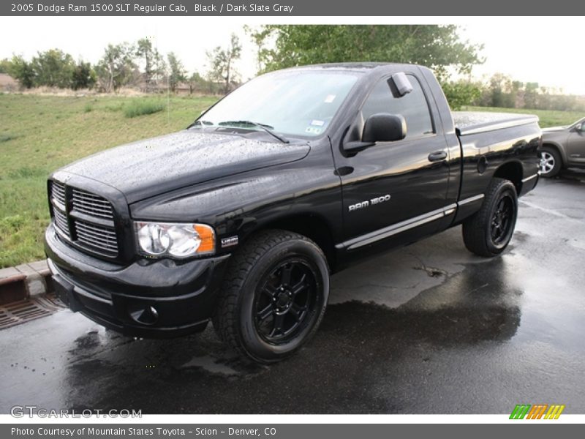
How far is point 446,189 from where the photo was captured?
423 centimetres

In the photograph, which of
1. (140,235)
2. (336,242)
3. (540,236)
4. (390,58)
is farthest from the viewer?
(390,58)

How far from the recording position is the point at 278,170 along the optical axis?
3.03 meters

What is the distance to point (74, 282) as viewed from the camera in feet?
9.72

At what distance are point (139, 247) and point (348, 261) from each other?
60.3 inches

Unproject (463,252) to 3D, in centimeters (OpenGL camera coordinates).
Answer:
(190, -36, -539)

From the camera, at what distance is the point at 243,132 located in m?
3.62

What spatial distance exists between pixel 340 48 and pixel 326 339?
702cm

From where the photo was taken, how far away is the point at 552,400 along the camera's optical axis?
2.83 m

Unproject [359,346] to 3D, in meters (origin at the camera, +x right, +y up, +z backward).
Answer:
(0.47, -0.89, -3.42)

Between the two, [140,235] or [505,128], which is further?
[505,128]

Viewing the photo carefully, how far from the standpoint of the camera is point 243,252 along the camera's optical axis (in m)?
2.87

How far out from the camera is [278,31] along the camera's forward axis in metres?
10.4

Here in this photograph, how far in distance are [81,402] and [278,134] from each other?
2125 millimetres

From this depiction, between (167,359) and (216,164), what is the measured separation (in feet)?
4.49

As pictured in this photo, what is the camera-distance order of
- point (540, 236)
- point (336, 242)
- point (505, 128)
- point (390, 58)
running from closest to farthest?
point (336, 242) < point (505, 128) < point (540, 236) < point (390, 58)

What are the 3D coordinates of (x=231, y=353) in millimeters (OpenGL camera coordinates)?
(-418, -919, -3328)

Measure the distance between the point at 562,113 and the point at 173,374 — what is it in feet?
82.3

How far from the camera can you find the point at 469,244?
5.11 metres

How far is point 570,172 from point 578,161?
910 millimetres

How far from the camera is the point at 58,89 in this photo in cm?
3694

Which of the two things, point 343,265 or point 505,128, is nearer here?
point 343,265

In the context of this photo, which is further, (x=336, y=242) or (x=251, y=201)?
(x=336, y=242)
